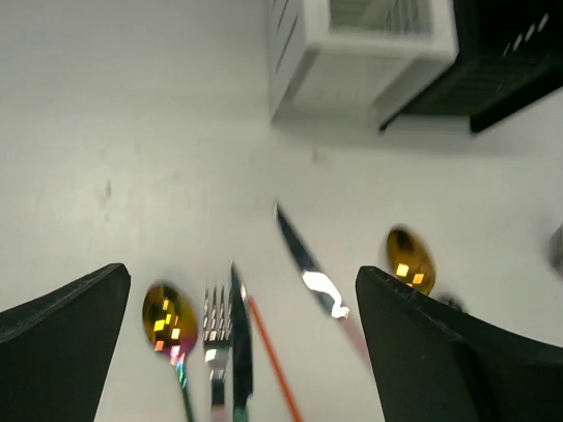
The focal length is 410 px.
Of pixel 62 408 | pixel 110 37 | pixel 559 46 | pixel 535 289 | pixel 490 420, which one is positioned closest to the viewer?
pixel 490 420

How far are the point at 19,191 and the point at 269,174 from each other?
21.7cm

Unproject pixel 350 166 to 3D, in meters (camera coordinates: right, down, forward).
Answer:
(0.066, -0.042, 0.394)

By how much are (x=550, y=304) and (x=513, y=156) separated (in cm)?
15.2

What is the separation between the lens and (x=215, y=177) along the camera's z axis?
365mm

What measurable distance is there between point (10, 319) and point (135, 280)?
258mm

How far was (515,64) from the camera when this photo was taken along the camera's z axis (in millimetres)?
306

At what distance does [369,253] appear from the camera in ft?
1.245

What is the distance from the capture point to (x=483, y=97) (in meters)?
0.364

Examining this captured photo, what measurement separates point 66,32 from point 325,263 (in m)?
0.318

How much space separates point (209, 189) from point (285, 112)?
0.104 meters

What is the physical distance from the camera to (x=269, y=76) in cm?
39.6

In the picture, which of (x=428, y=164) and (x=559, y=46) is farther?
(x=428, y=164)

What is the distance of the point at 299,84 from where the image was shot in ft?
1.038

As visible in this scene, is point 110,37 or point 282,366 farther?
point 110,37

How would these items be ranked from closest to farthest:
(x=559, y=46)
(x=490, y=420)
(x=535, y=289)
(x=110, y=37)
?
(x=490, y=420) < (x=559, y=46) < (x=110, y=37) < (x=535, y=289)

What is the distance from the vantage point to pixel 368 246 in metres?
0.381

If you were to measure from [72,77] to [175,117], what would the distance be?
100mm

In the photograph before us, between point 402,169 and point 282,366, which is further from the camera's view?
point 402,169

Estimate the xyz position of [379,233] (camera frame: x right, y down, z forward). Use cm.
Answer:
(9.2, 2.2, 38.5)

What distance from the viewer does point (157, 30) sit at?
1.257 feet

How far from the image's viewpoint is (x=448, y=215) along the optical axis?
15.88 inches

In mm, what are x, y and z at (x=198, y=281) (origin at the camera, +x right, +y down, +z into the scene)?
(-72, 61, 344)
